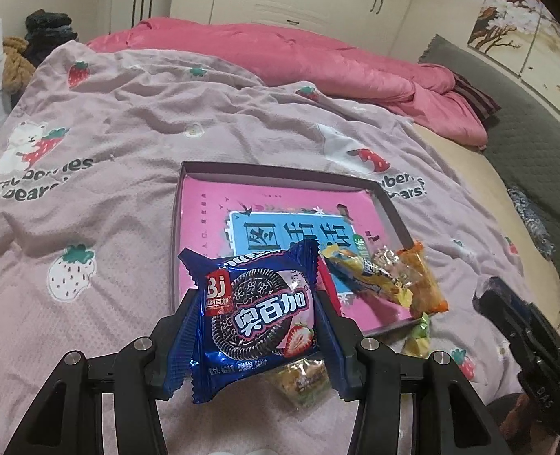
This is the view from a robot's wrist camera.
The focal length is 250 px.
> Give the depth of the spot at pixel x=446, y=290 relative to the camera. [millimetres] Number only.
314
> Let me know the depth of the bed at pixel x=122, y=179. [millimetres] Number only.
262
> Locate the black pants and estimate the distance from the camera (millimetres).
Can't see any black pants
